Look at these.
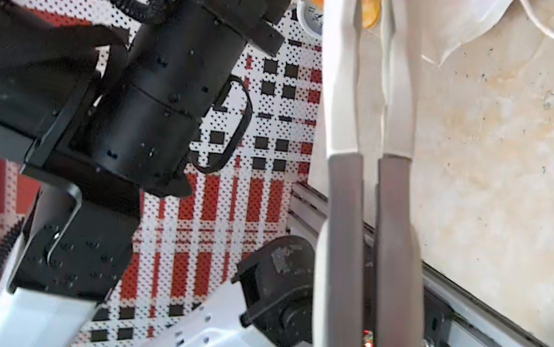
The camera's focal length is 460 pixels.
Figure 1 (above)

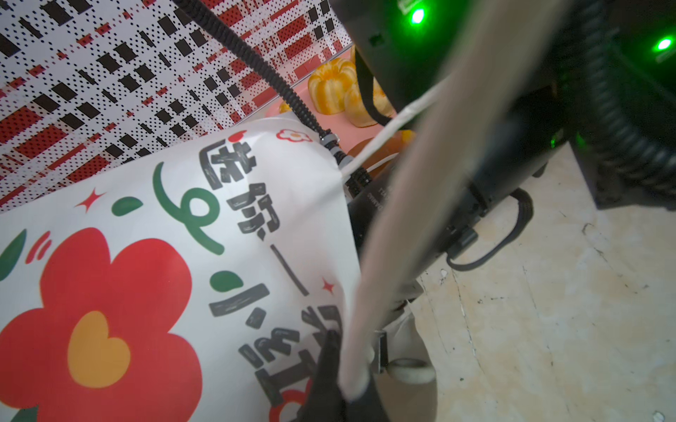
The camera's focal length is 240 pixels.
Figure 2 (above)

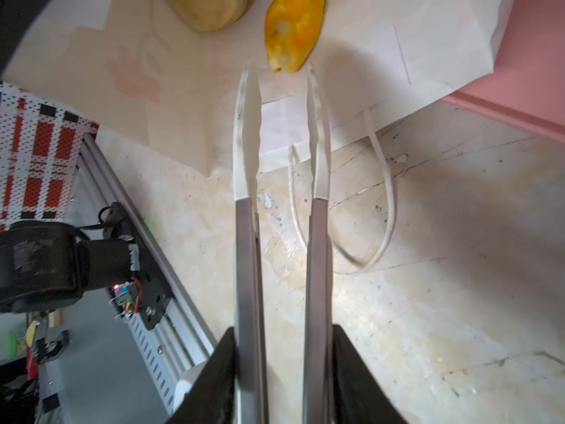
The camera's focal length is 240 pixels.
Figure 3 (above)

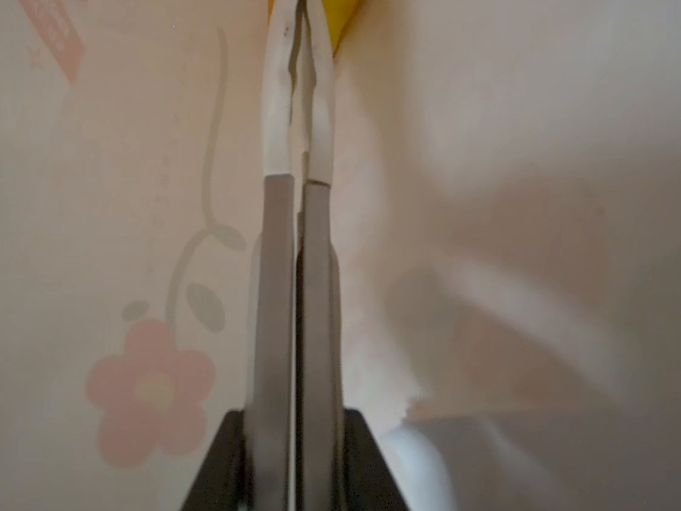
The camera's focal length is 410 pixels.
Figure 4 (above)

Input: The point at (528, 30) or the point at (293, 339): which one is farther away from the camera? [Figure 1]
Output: The point at (293, 339)
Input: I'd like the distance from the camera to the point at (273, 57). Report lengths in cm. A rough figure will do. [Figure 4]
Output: 10 centimetres
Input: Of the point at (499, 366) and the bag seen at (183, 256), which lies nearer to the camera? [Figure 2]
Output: The bag seen at (183, 256)
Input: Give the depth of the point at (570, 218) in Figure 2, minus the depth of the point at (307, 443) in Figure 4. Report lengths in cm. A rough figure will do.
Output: 14 centimetres
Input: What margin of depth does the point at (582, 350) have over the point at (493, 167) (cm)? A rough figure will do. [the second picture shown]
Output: 7 centimetres
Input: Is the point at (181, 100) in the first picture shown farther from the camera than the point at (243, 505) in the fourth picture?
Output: Yes
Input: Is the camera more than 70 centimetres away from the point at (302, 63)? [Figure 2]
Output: No
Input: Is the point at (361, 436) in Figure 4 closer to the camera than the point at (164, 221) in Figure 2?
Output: Yes
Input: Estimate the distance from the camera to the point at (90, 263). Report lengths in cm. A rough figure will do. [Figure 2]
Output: 11 centimetres
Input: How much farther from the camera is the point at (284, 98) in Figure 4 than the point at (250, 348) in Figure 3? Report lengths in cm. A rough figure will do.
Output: 3 centimetres
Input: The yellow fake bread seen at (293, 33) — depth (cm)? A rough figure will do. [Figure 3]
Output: 18 centimetres
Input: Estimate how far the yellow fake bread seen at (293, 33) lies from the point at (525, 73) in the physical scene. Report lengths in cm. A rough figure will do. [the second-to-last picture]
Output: 15 centimetres
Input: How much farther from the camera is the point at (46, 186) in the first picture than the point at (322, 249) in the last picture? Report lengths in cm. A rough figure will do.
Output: 21 centimetres
